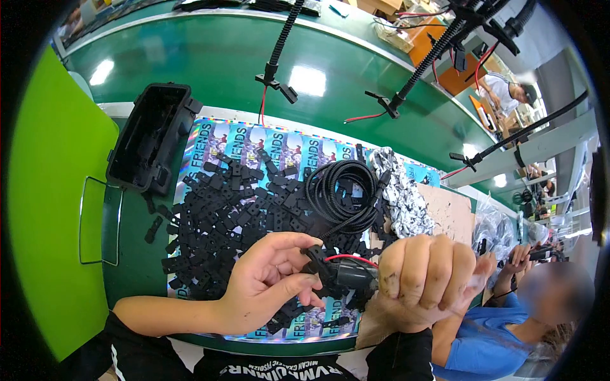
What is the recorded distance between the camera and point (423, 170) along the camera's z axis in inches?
16.60

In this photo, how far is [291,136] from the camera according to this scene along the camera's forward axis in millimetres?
346

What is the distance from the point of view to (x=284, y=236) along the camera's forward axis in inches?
6.41

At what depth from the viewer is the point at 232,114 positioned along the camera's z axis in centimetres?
32.6

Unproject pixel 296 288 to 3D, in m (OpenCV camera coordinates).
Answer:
(-0.010, 0.085, 0.161)

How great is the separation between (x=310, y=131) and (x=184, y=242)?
0.982 ft

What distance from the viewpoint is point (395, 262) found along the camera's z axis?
0.402ft

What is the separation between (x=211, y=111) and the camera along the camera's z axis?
1.019 ft

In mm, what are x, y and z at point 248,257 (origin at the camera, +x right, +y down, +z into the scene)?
(-52, 56, 162)

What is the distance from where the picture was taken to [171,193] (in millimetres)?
268

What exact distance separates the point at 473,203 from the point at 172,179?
78.8cm

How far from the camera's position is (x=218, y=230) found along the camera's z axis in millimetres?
280

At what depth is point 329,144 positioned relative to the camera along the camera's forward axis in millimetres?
364

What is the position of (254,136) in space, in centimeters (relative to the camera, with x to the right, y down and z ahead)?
(-9.3, -10.4, 32.9)

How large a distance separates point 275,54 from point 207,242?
271mm
